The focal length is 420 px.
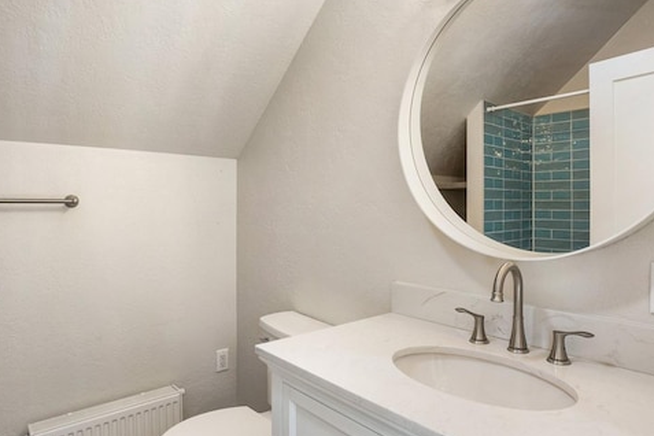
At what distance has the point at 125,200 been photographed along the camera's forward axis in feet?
5.98

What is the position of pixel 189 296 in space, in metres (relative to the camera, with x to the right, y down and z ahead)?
(-0.68, 0.39, 2.03)

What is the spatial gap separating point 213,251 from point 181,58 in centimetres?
94

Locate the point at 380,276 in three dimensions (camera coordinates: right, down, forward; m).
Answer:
(0.18, 0.21, 1.46)

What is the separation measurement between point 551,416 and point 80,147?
1.83 metres

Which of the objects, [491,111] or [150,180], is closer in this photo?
[491,111]

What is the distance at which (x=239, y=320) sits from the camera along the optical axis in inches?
85.8

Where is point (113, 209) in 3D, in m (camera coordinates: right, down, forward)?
(-0.94, -0.04, 1.79)

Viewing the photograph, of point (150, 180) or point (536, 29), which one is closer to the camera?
point (536, 29)

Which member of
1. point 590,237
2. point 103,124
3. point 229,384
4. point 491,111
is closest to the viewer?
point 590,237

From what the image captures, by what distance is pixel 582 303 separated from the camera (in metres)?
1.00

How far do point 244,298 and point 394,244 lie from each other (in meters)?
1.04

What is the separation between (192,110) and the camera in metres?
1.81

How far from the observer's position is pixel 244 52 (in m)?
1.70

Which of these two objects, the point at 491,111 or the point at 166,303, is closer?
the point at 491,111

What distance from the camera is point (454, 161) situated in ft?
4.19

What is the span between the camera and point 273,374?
3.43ft

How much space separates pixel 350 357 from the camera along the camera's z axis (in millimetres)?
982

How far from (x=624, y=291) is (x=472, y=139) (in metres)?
0.55

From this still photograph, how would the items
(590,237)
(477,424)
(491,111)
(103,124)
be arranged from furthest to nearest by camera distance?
(103,124) → (491,111) → (590,237) → (477,424)

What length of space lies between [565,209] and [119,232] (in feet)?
5.54

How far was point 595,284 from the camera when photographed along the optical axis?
0.99m

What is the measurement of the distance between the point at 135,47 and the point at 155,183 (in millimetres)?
623
